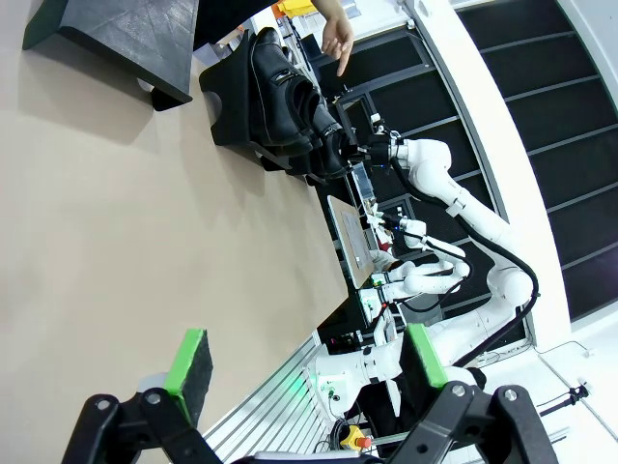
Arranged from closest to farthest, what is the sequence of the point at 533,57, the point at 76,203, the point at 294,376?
the point at 76,203
the point at 294,376
the point at 533,57

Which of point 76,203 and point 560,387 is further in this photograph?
point 560,387

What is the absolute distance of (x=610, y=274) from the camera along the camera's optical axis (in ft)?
11.621

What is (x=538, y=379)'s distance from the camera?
3326mm

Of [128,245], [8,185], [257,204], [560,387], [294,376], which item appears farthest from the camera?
[560,387]

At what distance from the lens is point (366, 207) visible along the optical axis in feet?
15.088

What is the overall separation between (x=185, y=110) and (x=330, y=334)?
186.3cm

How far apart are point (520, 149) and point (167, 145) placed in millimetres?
4679

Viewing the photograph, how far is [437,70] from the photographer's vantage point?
4434mm

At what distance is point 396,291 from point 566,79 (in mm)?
4312

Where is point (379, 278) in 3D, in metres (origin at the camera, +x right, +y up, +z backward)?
(0.568, -0.335, -2.775)

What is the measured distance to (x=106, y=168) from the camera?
1.029ft

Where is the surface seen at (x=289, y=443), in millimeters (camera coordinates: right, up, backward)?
(-46, -494, -742)

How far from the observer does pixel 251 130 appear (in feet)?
1.933

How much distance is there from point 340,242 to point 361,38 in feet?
14.071

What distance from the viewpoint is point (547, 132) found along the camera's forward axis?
377.8 centimetres

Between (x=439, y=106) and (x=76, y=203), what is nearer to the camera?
(x=76, y=203)

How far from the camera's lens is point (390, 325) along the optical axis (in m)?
2.675

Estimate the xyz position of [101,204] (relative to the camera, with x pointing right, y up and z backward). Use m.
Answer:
(-0.199, 0.032, -0.296)

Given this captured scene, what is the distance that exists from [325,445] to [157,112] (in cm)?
95.6

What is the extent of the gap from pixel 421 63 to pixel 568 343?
4.504 m

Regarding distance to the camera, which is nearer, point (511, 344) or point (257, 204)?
point (257, 204)

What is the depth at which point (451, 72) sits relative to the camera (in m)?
4.179
